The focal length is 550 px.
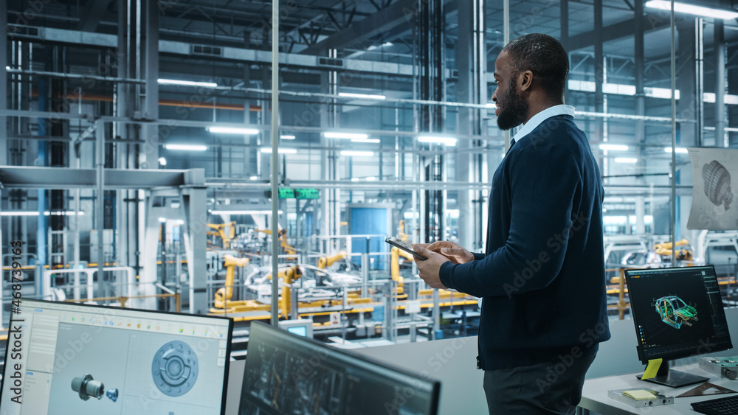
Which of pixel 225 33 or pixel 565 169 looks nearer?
pixel 565 169

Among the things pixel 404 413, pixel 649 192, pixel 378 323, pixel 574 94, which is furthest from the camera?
pixel 574 94

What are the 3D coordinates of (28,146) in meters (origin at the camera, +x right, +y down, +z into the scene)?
(-7.69, -1.38, 12.48)

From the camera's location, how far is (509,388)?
1.35 metres

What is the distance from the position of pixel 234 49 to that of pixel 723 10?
965 cm

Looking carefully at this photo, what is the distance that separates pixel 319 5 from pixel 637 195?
8551 millimetres

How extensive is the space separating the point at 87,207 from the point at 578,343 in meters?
17.6

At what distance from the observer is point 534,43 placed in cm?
137

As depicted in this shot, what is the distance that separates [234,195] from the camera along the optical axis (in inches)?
648

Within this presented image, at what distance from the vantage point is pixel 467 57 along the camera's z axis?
9.28 metres

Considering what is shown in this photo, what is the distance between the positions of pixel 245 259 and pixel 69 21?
9.99 meters

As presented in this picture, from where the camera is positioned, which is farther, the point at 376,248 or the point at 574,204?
the point at 376,248

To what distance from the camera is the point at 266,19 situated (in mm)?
13797

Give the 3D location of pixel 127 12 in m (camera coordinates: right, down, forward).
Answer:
(-3.97, -3.21, 9.08)

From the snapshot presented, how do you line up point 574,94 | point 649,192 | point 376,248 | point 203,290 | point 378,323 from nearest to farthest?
point 203,290
point 378,323
point 649,192
point 376,248
point 574,94

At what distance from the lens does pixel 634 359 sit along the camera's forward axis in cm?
290

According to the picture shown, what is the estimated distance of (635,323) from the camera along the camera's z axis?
2092mm

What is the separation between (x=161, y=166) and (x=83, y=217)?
2732mm

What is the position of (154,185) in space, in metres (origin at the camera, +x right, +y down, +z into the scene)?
(-2.30, -0.24, 5.94)

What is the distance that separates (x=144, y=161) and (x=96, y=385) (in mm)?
8060

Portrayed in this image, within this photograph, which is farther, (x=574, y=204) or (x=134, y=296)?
(x=134, y=296)

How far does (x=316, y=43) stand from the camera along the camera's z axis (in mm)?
14336

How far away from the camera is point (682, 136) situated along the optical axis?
10.1 m
